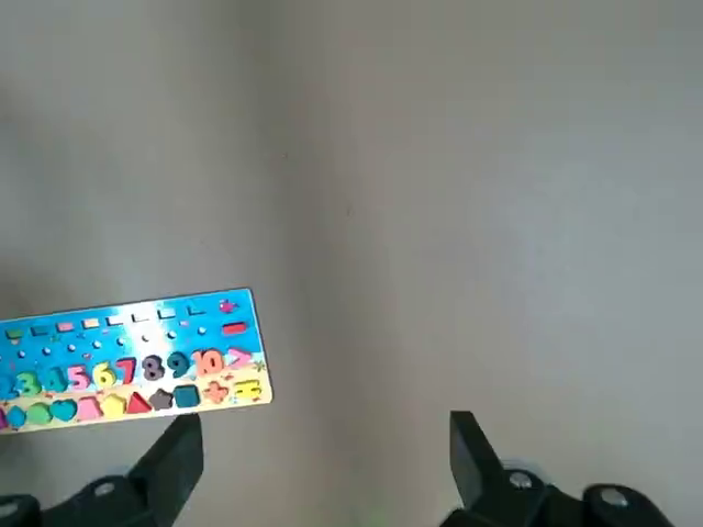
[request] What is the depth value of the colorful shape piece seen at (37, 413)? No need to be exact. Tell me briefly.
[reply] 0.64 m.
